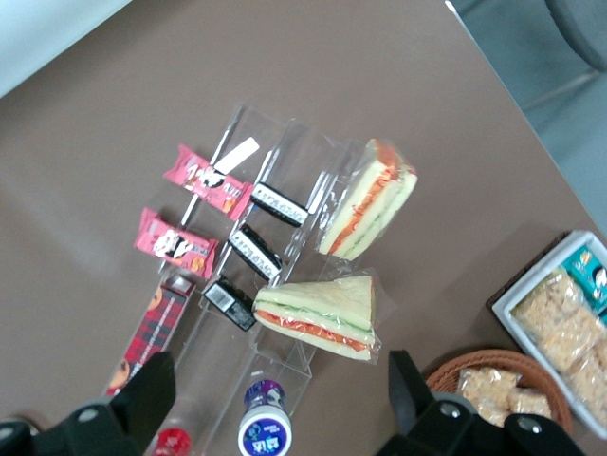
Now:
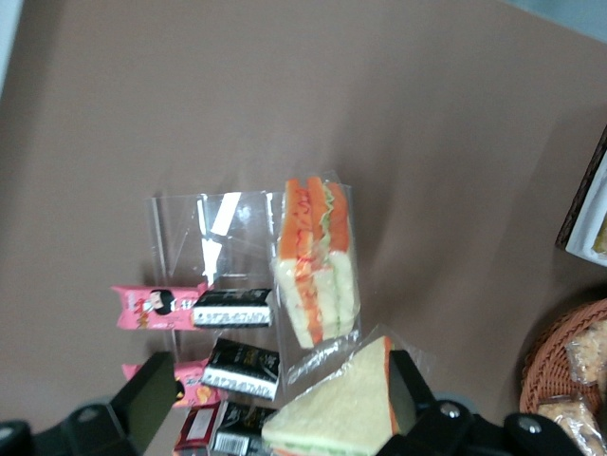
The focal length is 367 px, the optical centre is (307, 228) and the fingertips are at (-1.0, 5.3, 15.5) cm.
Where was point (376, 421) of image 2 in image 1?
[360, 306]
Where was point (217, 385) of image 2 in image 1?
[235, 249]
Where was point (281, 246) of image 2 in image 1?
[377, 158]
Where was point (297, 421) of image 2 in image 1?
[295, 291]
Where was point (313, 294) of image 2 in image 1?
[371, 201]
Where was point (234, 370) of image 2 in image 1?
[256, 244]
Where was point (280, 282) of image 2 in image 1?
[363, 179]
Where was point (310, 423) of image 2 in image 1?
[307, 294]
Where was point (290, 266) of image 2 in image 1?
[381, 169]
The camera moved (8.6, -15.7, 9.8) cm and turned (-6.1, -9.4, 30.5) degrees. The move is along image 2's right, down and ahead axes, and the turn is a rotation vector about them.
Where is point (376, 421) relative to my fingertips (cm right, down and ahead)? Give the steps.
Match in image 1: (360, 306)
Lens distortion: small
With the camera's turn undone = (360, 306) rotated by (6.1, 9.4, -30.5) degrees = (443, 216)
Disparity in y = 216 - 421 = -205 px
Pixels from centre = 216 - 228 = -12 px
Depth = (focal length · move down - pixels from centre · move ahead) / disparity = (367 · (-15.7) - (-12) · 9.8) / (-205) = (-5761.9 - (-117.6)) / (-205) = -5644.3 / (-205) = 27.5 cm
Right of the camera = (x - centre x) · depth / focal length = (376 - 307) · 27.5 / 367 = 5.2 cm
Down from the camera = (y - centre y) · depth / focal length = (421 - 228) · 27.5 / 367 = 14.5 cm
From the fingertips = (right, down, depth) - fingertips = (5.2, 14.5, 27.5) - (-1.0, 5.3, 15.5) = (6.2, 9.2, 12.0) cm
If I closed now, would that point be between the fingertips? no
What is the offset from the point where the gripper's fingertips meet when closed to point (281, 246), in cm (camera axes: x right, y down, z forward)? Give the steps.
Match in image 1: (377, 158)
Lens distortion: small
With the camera's turn undone = (377, 158) rotated by (6.1, 9.4, -30.5) degrees = (382, 71)
Disparity in y = 71 - 246 = -175 px
Pixels from centre = 71 - 228 = -157 px
Depth = (focal length · move down - pixels from centre · move ahead) / disparity = (367 · (-15.7) - (-157) · 9.8) / (-175) = (-5761.9 - (-1538.6)) / (-175) = -4223.3 / (-175) = 24.1 cm
Right of the camera = (x - centre x) · depth / focal length = (281 - 307) · 24.1 / 367 = -1.7 cm
Down from the camera = (y - centre y) · depth / focal length = (246 - 228) · 24.1 / 367 = 1.2 cm
From the fingertips = (right, down, depth) - fingertips = (-1.7, 1.2, 24.1) - (-1.0, 5.3, 15.5) = (-0.7, -4.1, 8.6) cm
If I closed now, would that point be between the fingertips? no
